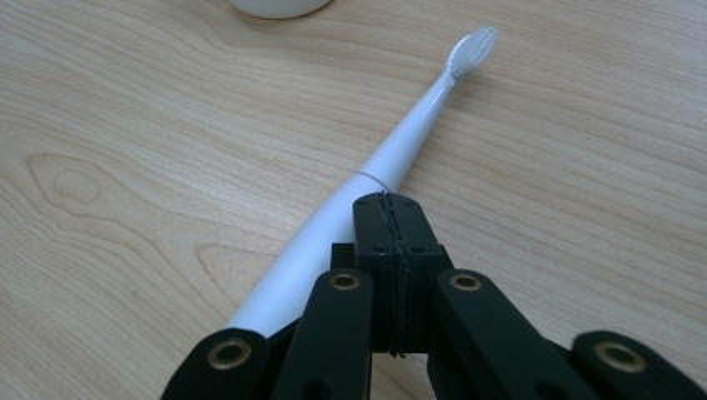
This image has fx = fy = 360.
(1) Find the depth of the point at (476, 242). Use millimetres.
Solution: Approximately 126 mm
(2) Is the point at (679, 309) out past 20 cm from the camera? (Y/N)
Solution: N
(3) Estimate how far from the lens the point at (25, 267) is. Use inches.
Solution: Approximately 5.4 in
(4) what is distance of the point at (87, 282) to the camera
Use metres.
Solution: Approximately 0.133 m
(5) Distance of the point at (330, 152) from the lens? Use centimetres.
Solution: Approximately 14.8 cm
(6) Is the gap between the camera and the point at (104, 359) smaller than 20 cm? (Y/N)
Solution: Y
